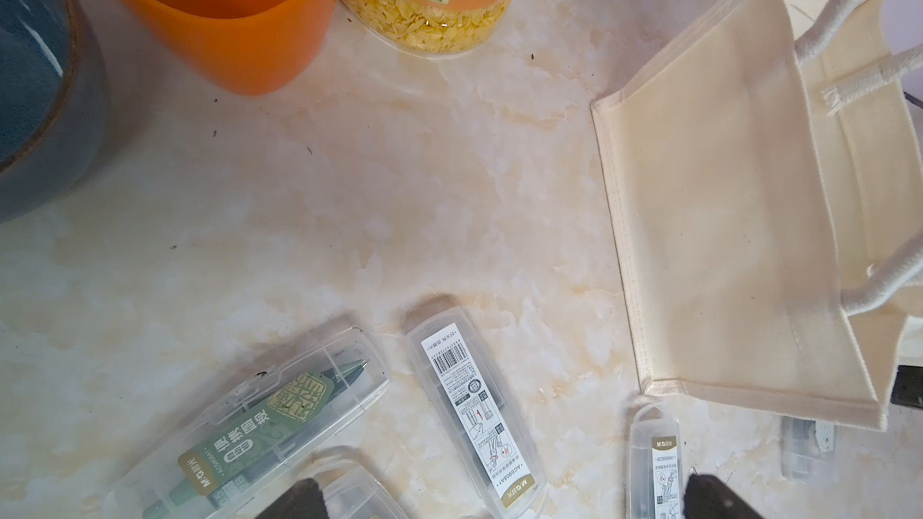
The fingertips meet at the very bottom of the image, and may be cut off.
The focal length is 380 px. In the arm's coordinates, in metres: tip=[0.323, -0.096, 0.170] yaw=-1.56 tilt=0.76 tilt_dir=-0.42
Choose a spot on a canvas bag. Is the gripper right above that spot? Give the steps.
Canvas bag: pixel (780, 238)
Going straight down, the gripper lands at: (406, 426)
Error right in the image ≈ 0.174 m
Error up in the image ≈ 0.096 m
Image right, in the arm's axes = (cos(yaw), sin(yaw)) = (cos(-1.56), sin(-1.56)) = (0.011, -1.000)
Image up, in the arm's axes = (-sin(yaw), cos(yaw)) = (1.000, 0.011)
Move = error right · image right + error up · image up = 0.174 · (0.011, -1.000) + 0.096 · (1.000, 0.011) = (0.098, -0.173) m
Goal = tip + move = (0.323, -0.096) + (0.098, -0.173) = (0.421, -0.269) m
Distance to move = √(0.098² + (-0.173)²) = 0.199 m
Lined up (within 0.02 m)? 0.199 ≥ 0.02, so no
